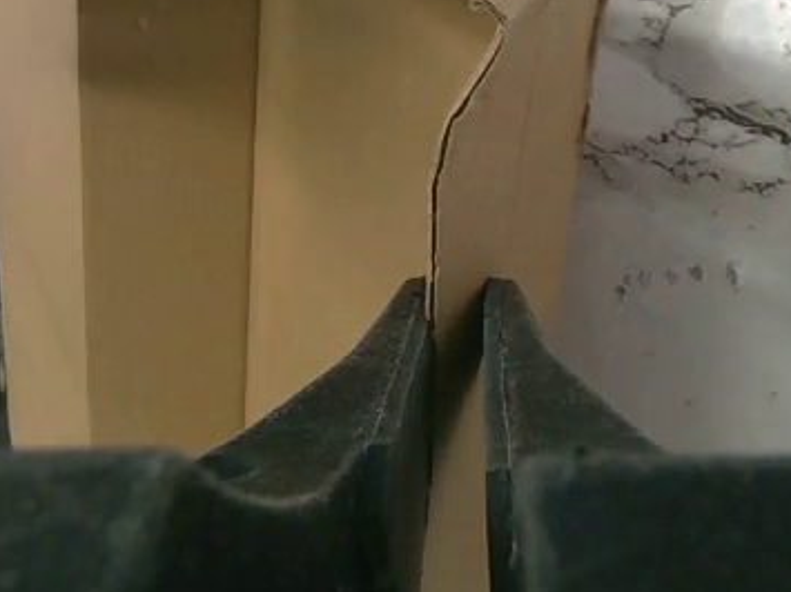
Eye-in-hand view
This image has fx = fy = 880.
Q1. What's the approach distance from the fingertips to the cardboard near (275, 110)?
A1. 0.134 m

Q2. State whether the cardboard near (275, 110) appears left or right of the gripper.
A2. left

